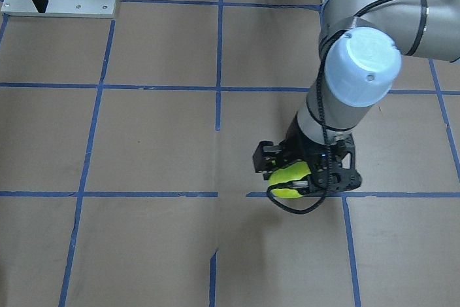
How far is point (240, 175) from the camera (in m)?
0.872
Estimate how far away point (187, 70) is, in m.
0.993
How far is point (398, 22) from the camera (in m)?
0.545
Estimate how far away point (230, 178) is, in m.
0.872
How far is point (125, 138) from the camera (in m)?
0.903
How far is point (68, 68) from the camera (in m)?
0.984
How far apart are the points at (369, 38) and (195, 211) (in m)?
0.484
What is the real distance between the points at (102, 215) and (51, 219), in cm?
8.8
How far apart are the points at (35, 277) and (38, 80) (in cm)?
40.6
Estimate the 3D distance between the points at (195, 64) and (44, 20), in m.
0.369
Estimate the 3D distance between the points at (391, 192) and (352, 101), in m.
0.430
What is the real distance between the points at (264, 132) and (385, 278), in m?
0.353
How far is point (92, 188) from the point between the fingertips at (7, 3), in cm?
38.1
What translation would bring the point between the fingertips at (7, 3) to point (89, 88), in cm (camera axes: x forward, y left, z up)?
37.4, 3.1, -7.6
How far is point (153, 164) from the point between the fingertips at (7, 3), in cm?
39.3
